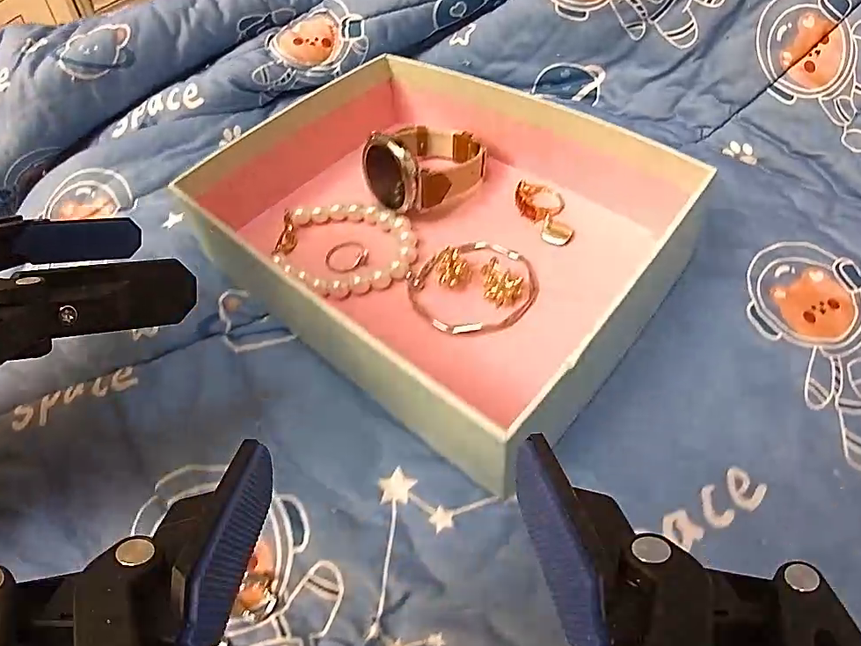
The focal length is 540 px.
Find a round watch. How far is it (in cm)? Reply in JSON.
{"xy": [394, 172], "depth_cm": 24.8}
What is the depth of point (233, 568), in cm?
8.5
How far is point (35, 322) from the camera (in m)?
0.109
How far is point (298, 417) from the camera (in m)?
0.201
